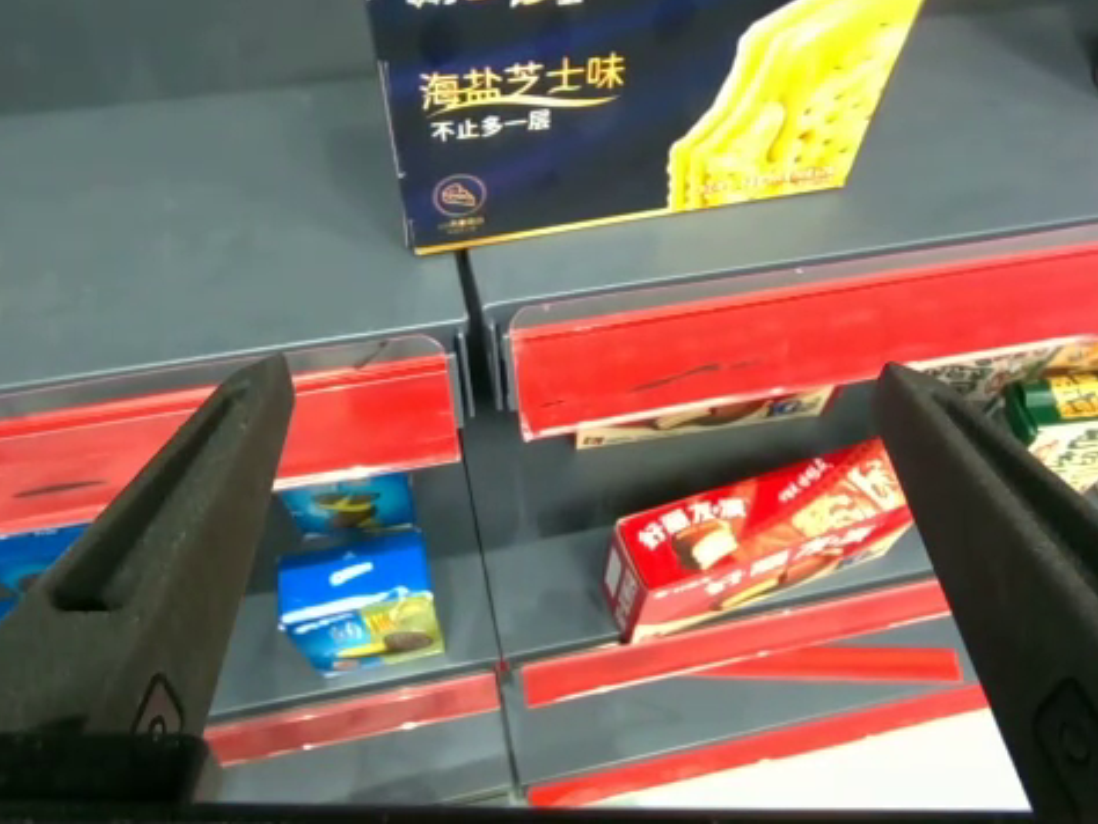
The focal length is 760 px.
Operator: Given that the blue box @ (360, 623) won't move, must the red box @ (760, 535) go left or right to reach it? Return JSON.
Robot: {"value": "left"}
Operator: Is the blue box @ (360, 623) narrow enough for the jaws at an opening of 6.5 centimetres? Return JSON.
Robot: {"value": false}
